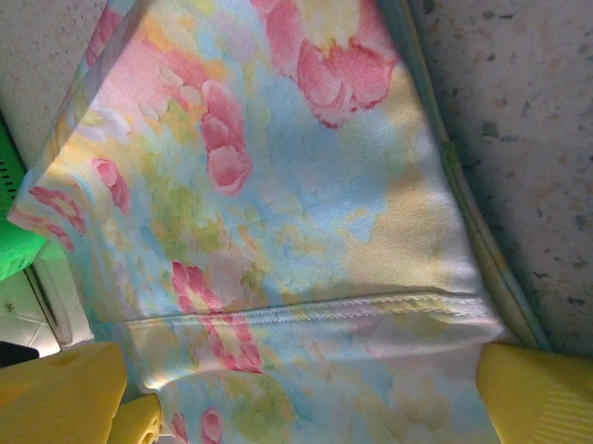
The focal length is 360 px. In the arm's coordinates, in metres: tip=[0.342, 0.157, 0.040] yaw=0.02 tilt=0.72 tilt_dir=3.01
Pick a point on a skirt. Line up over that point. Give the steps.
Skirt: at (278, 185)
Where the gripper would land: (357, 316)
Offset right in the image ≈ -0.029 m
Offset up in the image ≈ 0.038 m
Image right, in the arm's axes = (cos(yaw), sin(yaw)) = (cos(0.02), sin(0.02)) = (1.000, 0.020)
Image up, in the arm's axes = (-sin(yaw), cos(yaw)) = (-0.020, 1.000)
Move = offset right * image right + offset up * image up = -0.029 * (1.000, 0.020) + 0.038 * (-0.020, 1.000) = (-0.030, 0.037) m
Target = tip + move = (0.342, 0.157) + (-0.030, 0.037) = (0.312, 0.194) m
Length of the move = sqrt((-0.030)^2 + 0.037^2) = 0.048 m
Lined up before the move (within 0.02 m)? 0.048 >= 0.02, so no
